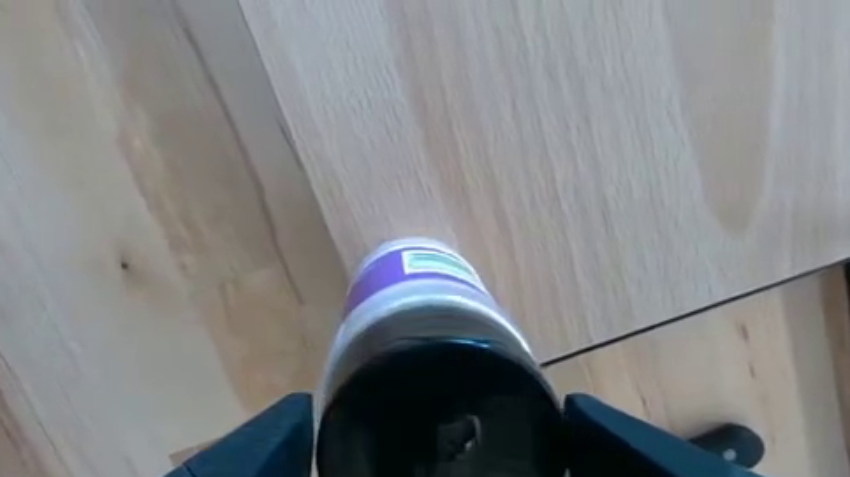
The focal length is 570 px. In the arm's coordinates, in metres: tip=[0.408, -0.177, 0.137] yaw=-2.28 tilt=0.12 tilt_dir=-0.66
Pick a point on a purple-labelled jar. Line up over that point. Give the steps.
Purple-labelled jar: pixel (416, 300)
Spot straight below the gripper: (442, 415)
Offset right in the picture ~ -0.005 m
Offset up in the picture ~ 0.020 m
Picture right, in the arm's axes = (cos(yaw), sin(yaw)) = (cos(-2.28), sin(-2.28)) = (-0.651, -0.759)
Picture up, in the arm's axes = (-sin(yaw), cos(yaw)) = (0.759, -0.651)
Move = offset right * picture right + offset up * picture up = -0.005 * (-0.651, -0.759) + 0.020 * (0.759, -0.651) = (0.018, -0.009) m
New position = tip + move = (0.408, -0.177) + (0.018, -0.009) = (0.426, -0.186) m
Length of the move = sqrt(0.018**2 + (-0.009)**2) = 0.02012 m
Lined up before the move (within 0.02 m)? 0.02012 >= 0.02, so no
